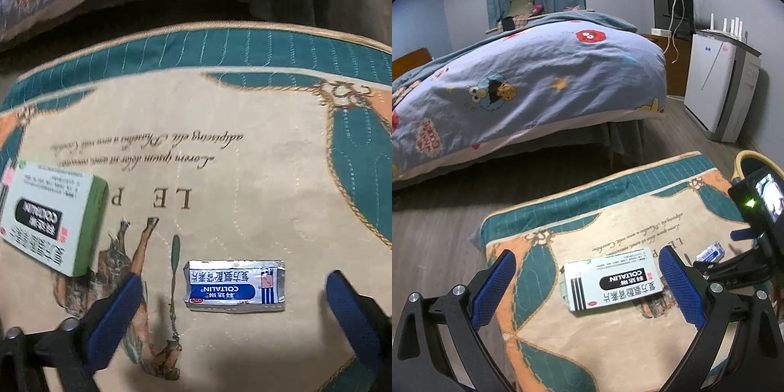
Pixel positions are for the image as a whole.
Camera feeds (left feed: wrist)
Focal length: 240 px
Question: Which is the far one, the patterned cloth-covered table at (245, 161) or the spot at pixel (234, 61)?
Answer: The spot at pixel (234, 61).

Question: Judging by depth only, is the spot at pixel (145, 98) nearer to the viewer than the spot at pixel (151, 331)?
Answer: No.

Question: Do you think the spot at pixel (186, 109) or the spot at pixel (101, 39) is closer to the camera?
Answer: The spot at pixel (186, 109).

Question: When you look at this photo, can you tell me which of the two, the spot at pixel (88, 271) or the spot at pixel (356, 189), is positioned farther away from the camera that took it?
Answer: The spot at pixel (88, 271).

